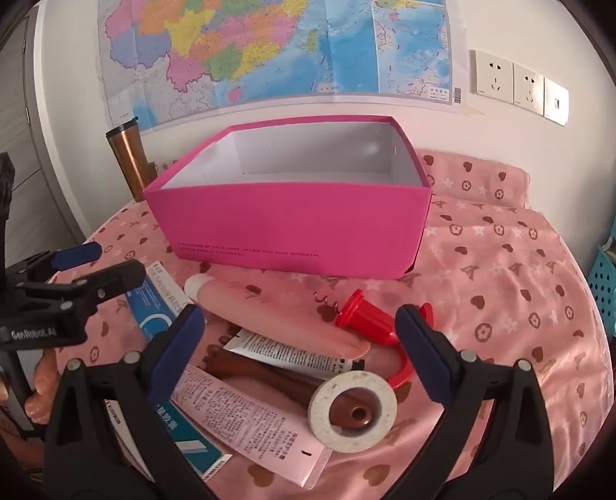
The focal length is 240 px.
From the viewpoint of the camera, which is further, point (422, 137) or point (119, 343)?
point (422, 137)

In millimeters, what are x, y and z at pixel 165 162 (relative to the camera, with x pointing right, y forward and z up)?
(-340, 513, 201)

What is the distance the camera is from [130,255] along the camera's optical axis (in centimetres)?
30.9

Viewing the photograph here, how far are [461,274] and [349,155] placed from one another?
27.0 centimetres

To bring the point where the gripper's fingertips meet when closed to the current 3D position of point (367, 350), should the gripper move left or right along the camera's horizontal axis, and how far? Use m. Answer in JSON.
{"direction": "right", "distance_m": 0.048}

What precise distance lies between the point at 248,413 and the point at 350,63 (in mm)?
467

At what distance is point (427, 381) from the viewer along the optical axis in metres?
0.069

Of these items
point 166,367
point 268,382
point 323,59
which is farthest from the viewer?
point 323,59

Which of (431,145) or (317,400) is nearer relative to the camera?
(317,400)

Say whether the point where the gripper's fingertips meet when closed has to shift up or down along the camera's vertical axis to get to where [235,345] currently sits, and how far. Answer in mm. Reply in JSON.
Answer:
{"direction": "down", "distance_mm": 43}

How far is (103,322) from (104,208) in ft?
3.319

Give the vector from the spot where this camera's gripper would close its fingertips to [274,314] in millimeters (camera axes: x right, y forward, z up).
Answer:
(-19, 42, -19)

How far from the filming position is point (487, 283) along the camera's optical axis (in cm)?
19.3

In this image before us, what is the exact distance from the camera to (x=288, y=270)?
252 mm

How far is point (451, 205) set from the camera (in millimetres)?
316

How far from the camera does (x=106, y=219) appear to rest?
0.924 m

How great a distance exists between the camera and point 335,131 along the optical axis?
1.191ft

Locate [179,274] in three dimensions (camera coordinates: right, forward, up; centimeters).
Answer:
(-14.8, 26.8, -4.1)

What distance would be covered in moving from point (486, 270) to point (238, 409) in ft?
0.910

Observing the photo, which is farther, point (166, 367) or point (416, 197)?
point (416, 197)

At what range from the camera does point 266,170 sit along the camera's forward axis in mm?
444

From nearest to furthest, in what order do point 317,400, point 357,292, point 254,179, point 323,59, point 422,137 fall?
point 317,400
point 357,292
point 323,59
point 422,137
point 254,179

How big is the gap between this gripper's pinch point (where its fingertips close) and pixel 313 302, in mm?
92

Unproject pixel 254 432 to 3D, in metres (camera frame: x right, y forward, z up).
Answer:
(-0.028, 0.113, -0.122)

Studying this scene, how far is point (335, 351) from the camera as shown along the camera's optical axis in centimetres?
14.3

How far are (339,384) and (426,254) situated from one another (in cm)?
18.2

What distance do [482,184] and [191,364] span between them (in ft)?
1.664
